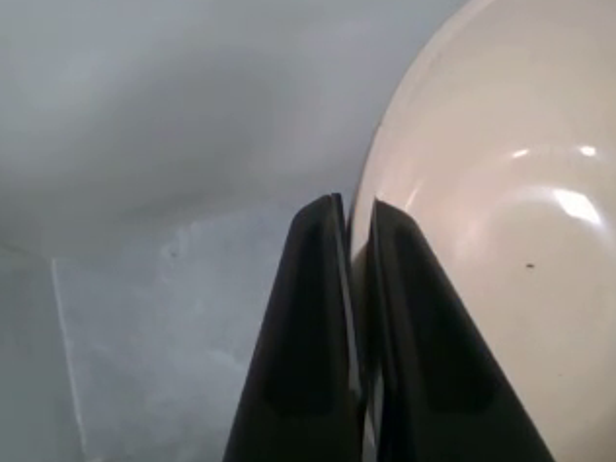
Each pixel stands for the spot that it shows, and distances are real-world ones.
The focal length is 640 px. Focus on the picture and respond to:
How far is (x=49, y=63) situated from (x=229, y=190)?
295mm

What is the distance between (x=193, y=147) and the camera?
0.471 meters

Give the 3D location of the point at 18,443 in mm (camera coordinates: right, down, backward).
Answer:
(-259, 190, -561)

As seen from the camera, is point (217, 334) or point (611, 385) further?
point (217, 334)

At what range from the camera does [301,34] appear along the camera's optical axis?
1.167 ft

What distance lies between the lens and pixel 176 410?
0.692 m

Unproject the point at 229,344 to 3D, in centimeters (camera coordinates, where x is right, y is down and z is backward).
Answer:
(-8.8, 12.6, -70.5)

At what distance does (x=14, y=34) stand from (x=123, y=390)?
1.614ft

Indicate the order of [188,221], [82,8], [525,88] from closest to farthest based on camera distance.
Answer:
[525,88] < [82,8] < [188,221]

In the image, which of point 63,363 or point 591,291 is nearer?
point 591,291

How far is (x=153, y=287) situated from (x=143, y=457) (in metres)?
0.185

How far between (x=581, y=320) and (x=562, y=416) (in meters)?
0.027

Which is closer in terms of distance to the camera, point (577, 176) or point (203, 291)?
point (577, 176)

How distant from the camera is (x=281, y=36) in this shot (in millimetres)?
350

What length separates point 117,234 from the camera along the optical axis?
652mm

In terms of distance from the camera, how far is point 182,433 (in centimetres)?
68.8

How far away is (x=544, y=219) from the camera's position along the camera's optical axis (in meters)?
0.178

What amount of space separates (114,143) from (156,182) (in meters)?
0.100

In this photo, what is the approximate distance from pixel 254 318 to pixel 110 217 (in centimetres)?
20.8

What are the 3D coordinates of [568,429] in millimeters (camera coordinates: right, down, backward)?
(71, 54, -172)

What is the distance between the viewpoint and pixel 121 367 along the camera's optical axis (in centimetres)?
69.7

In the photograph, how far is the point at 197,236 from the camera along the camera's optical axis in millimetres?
722

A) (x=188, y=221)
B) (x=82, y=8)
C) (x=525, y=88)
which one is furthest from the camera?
(x=188, y=221)
